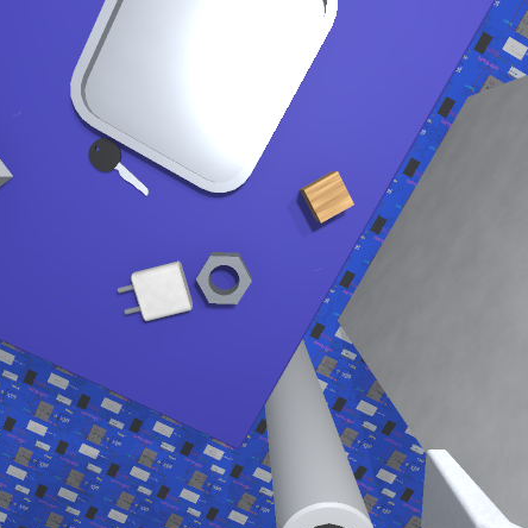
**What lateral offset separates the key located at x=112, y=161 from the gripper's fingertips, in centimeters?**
My estimate is 9.5 cm to the left.

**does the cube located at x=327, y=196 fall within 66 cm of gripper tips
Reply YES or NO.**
YES

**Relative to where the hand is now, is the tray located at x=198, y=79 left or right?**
From what I can see, left.

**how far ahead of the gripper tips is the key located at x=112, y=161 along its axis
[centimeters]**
Roughly 27.2 cm ahead of the tips.

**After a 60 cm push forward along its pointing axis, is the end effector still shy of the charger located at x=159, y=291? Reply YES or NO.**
NO

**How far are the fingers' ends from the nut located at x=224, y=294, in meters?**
The fingertips are 0.261 m from the nut located at x=224, y=294.

